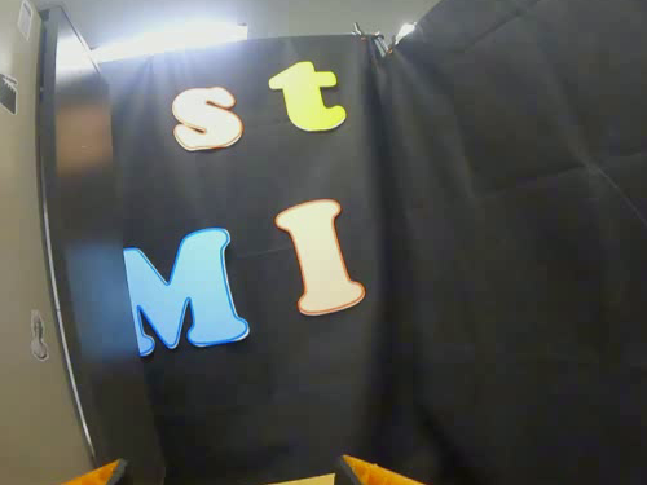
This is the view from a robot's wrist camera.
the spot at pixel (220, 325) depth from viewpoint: 920mm
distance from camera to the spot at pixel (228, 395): 891mm
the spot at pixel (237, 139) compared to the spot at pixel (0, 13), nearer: The spot at pixel (0, 13)
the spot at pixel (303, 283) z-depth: 989mm
